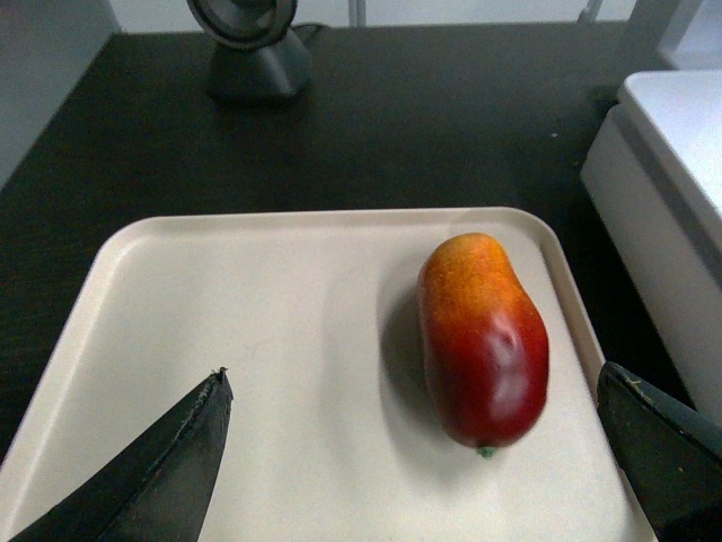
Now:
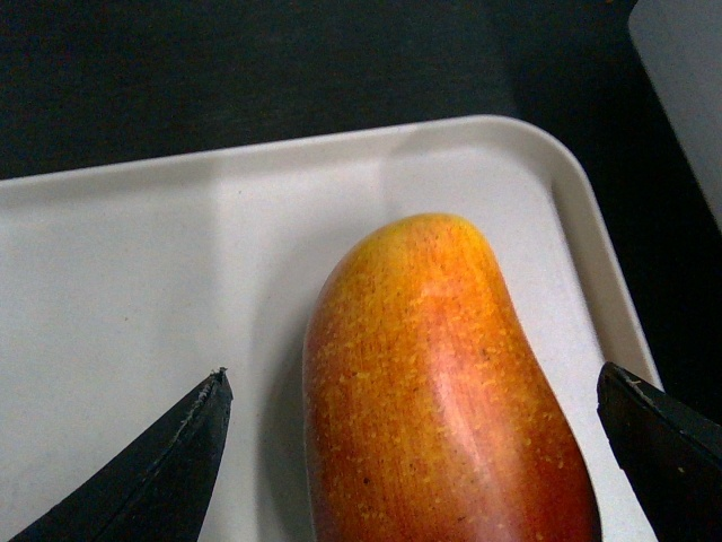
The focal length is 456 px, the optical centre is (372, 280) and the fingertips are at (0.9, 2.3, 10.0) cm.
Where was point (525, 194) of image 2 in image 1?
[525, 248]
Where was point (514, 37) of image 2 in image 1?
[522, 177]
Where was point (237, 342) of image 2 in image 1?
[370, 300]
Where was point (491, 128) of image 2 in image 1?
[508, 213]
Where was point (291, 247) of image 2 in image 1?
[400, 260]
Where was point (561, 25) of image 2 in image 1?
[546, 174]
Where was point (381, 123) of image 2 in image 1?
[450, 206]
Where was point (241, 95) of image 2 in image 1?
[375, 191]
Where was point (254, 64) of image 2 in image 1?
[382, 179]
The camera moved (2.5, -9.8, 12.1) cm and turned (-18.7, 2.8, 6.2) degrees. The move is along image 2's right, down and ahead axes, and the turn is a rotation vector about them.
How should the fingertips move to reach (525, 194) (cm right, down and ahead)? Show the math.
Match in image 1: (525, 248)
Lens distortion: small
Without the rotation = (525, 248) rotated by (18.7, -2.8, -6.2) degrees = (499, 74)
Parallax in y = 74 - 194 = -120 px
Pixels from centre = 74 - 280 = -206 px
Depth = (focal length * move down - pixels from centre * move ahead) / parallax = (456 * (-9.8) - (-206) * 12.1) / (-120) = (-4468.8 - (-2492.6)) / (-120) = -1976.2 / (-120) = 16.5 cm
Right of the camera = (x - centre x) * depth / focal length = (525 - 372) * 16.5 / 456 = 5.5 cm
Down from the camera = (y - centre y) * depth / focal length = (194 - 280) * 16.5 / 456 = -3.1 cm
From the fingertips = (right, down, depth) - fingertips = (5.5, -3.1, 16.5) - (0.9, 2.3, 10.0) = (4.6, -5.4, 6.5) cm
If I closed now, would that point be between the fingertips? no
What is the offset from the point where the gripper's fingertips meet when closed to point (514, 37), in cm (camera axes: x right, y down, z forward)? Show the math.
Match in image 1: (522, 177)
Lens distortion: small
Without the rotation = (522, 177) rotated by (18.7, -2.8, -6.2) degrees = (495, -13)
Parallax in y = -13 - 37 = -50 px
Pixels from centre = -13 - 280 = -293 px
Depth = (focal length * move down - pixels from centre * move ahead) / parallax = (456 * (-9.8) - (-293) * 12.1) / (-50) = (-4468.8 - (-3545.3)) / (-50) = -923.5 / (-50) = 18.5 cm
Right of the camera = (x - centre x) * depth / focal length = (514 - 372) * 18.5 / 456 = 5.8 cm
Down from the camera = (y - centre y) * depth / focal length = (37 - 280) * 18.5 / 456 = -9.9 cm
From the fingertips = (right, down, depth) - fingertips = (5.8, -9.9, 18.5) - (0.9, 2.3, 10.0) = (4.9, -12.2, 8.5) cm
If I closed now, would that point be between the fingertips? no
